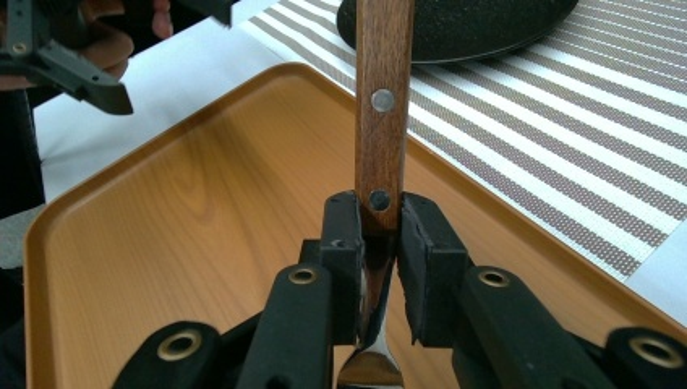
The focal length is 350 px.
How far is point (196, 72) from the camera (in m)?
0.390
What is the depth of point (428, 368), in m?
0.165
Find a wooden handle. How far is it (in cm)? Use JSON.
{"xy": [378, 59], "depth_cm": 8.3}
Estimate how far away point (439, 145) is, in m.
0.248
